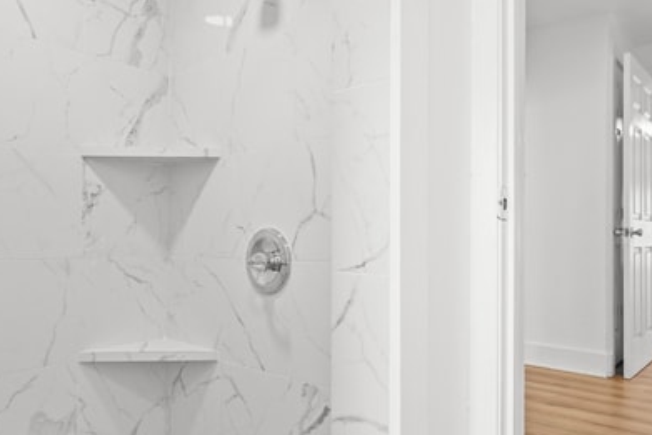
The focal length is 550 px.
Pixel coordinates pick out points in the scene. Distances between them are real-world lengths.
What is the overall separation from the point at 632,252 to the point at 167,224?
325cm

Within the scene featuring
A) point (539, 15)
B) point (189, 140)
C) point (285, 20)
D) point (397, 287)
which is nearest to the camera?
point (397, 287)

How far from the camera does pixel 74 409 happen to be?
1.63 meters

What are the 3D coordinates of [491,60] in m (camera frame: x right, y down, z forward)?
(0.31, -0.29, 1.07)

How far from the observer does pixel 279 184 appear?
1515mm

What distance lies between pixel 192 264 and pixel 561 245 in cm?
303

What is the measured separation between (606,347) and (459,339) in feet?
10.4

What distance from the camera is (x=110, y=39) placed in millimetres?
1757

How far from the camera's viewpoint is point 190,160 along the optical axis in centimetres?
176

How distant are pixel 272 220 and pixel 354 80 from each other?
56cm

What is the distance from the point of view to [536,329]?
4035 millimetres

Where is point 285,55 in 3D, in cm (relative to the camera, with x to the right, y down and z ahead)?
(-11, -43, 152)

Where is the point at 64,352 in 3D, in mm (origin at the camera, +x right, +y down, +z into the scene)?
(-784, 406, 1621)

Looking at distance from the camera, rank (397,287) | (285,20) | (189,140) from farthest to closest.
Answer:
(189,140) > (285,20) > (397,287)

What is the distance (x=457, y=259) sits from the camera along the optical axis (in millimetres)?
1063

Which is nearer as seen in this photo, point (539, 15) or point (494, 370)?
point (494, 370)

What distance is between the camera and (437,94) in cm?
105

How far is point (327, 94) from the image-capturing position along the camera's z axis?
1.42 m

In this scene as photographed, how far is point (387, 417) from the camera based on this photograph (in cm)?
97

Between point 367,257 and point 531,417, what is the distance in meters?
2.35

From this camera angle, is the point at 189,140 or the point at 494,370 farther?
the point at 189,140

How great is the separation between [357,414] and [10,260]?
109 cm

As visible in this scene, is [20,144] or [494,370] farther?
[20,144]
